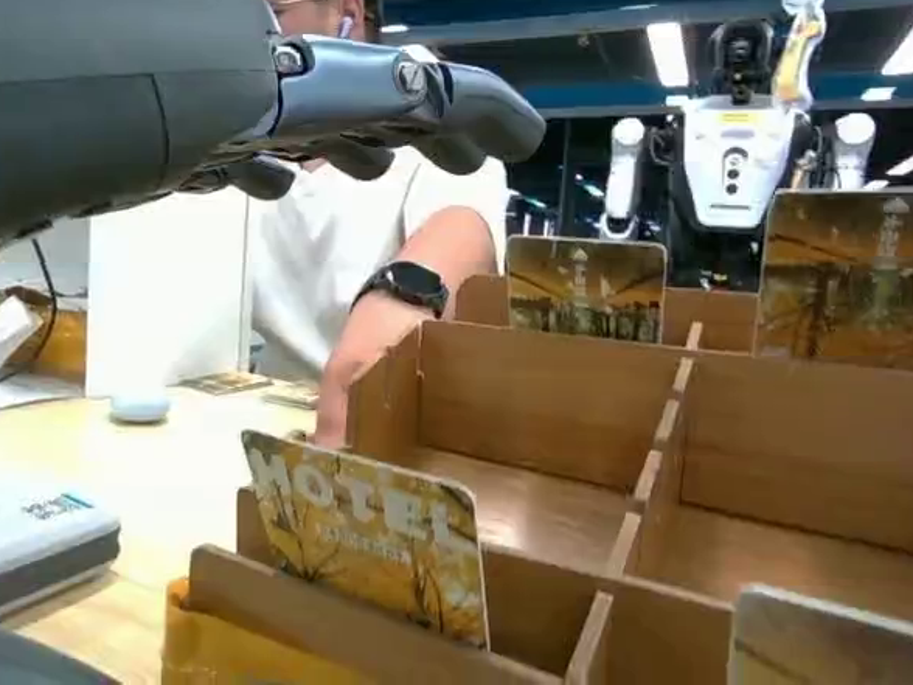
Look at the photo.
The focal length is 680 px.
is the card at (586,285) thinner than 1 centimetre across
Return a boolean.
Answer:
False
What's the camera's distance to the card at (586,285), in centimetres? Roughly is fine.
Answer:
It's roughly 23 centimetres from the lens.
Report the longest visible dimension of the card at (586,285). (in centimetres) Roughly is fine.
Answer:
Somewhere around 5 centimetres.
